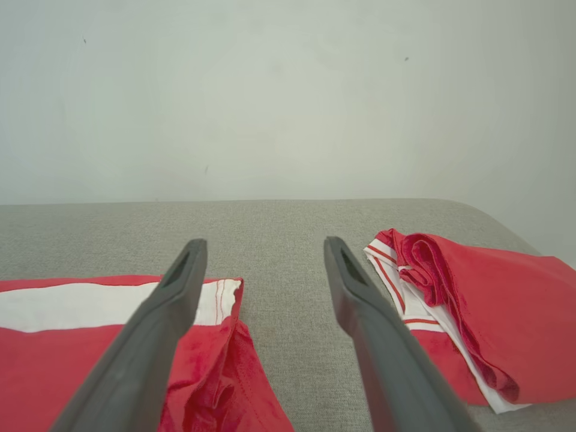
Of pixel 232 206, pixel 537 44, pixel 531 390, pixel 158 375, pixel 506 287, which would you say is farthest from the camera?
pixel 537 44

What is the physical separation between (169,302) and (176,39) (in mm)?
569

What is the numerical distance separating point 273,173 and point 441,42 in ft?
1.20

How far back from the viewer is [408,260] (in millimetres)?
272

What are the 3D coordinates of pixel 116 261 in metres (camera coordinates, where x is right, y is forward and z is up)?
(-0.183, 0.303, -0.048)

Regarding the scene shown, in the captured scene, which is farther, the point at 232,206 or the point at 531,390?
the point at 232,206

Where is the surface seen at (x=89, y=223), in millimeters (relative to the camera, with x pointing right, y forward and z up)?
(-269, 384, -9)

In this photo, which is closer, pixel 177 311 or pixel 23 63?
pixel 177 311

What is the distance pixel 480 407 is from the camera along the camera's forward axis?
18.5 cm

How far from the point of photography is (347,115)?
0.57 m

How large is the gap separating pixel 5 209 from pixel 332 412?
56.3 cm

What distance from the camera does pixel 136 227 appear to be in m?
0.37

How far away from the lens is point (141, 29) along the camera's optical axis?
50.9 cm

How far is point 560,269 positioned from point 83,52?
75.5cm

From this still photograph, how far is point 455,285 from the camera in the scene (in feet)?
0.76

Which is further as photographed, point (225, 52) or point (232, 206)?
point (225, 52)

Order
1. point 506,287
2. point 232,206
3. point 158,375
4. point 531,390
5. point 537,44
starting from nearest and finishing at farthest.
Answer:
point 158,375 → point 531,390 → point 506,287 → point 232,206 → point 537,44

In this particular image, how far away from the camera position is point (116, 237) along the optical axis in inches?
13.66

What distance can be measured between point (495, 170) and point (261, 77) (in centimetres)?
49.7

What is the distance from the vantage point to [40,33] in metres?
0.51

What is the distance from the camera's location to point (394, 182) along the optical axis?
2.040 feet

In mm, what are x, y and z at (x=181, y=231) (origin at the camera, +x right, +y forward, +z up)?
(-133, 362, -19)

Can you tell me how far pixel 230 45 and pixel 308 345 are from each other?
0.51 meters
